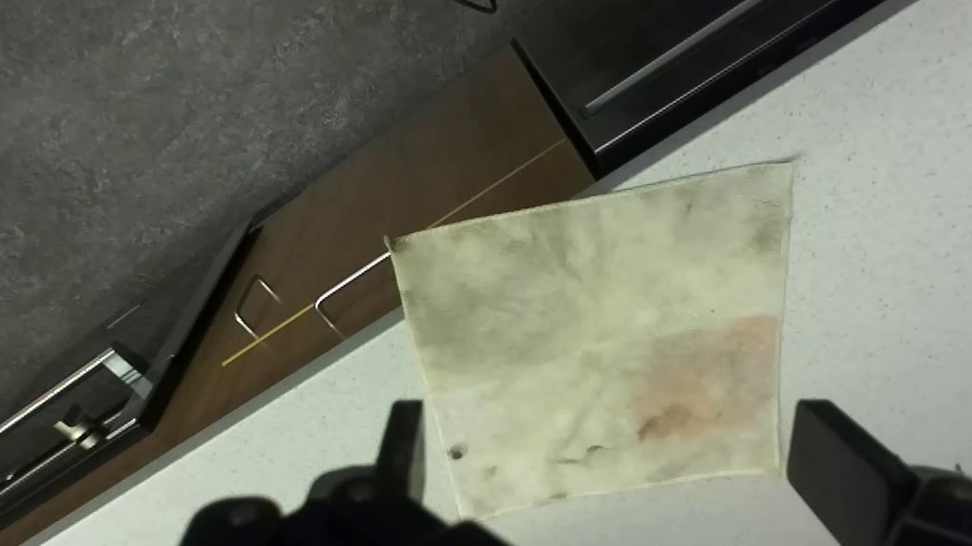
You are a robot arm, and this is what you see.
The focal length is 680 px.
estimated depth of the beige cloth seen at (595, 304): 52.7 centimetres
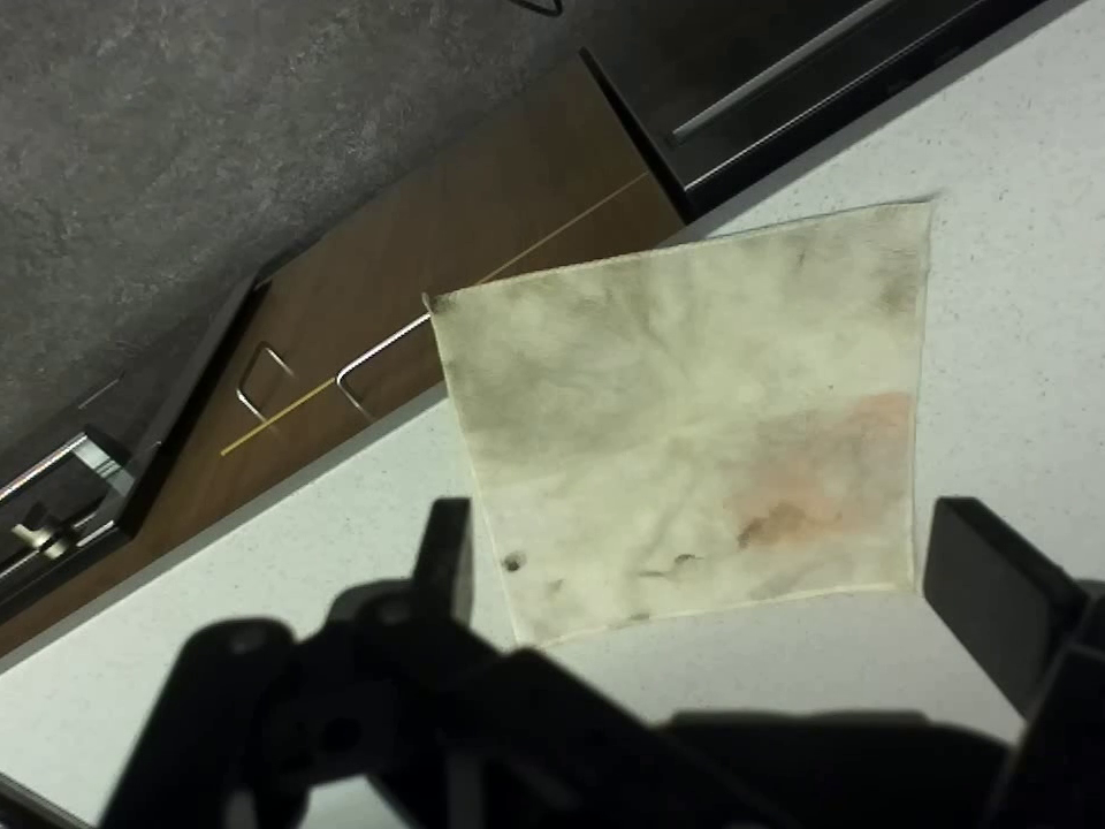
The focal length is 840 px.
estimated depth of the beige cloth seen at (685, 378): 52.7 centimetres
